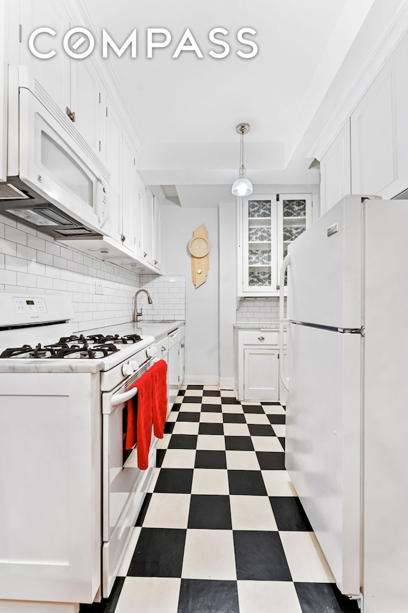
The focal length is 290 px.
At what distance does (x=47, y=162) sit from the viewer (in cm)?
120

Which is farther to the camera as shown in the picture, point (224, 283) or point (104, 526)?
point (224, 283)

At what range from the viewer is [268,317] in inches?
151

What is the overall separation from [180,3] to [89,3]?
46 centimetres

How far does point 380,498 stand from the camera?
1.01m

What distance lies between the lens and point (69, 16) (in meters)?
1.42

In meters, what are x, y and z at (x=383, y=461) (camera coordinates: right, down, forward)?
(0.62, 0.53, 1.01)

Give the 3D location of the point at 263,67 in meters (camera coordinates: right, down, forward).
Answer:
(0.38, -1.50, 1.85)

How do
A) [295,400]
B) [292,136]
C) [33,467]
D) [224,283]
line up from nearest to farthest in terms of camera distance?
1. [33,467]
2. [295,400]
3. [292,136]
4. [224,283]

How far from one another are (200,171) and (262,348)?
1951 millimetres

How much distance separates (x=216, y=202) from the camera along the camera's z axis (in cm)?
380

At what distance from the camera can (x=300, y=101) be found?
217 centimetres

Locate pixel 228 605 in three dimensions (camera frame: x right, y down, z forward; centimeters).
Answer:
(9, 108, 106)

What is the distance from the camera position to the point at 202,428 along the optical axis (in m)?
2.55

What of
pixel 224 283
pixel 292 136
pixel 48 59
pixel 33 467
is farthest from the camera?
pixel 224 283

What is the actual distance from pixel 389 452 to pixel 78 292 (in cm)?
197

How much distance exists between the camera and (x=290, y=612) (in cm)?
103

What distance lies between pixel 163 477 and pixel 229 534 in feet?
1.91

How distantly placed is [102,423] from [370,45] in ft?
6.68

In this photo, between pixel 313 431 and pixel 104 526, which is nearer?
pixel 104 526

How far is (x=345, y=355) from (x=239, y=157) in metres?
2.32

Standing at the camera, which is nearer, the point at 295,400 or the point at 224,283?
the point at 295,400

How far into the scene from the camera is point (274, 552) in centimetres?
129
